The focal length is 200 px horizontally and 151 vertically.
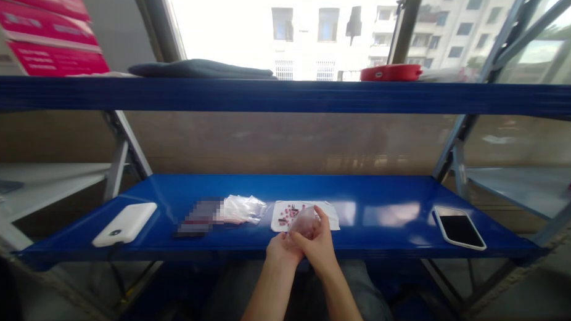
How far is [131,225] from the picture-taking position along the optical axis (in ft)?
1.620

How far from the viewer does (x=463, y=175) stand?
0.623 meters

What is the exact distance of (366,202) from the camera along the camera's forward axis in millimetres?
955

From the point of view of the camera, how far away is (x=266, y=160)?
114.0 centimetres

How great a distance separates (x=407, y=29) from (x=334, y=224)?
911 millimetres

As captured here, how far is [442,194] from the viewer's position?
718mm

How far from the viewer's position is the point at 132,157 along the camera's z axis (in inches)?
30.91

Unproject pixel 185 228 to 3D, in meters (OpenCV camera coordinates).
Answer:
(-0.229, 0.209, 0.485)

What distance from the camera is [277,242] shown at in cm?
36.3

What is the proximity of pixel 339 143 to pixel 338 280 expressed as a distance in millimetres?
769

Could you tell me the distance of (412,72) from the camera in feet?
0.798

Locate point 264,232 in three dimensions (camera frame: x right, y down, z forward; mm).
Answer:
(-50, 234, 490)

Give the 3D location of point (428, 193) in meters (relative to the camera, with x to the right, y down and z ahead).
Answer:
(0.585, 0.180, 0.756)

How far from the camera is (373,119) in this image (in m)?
0.828
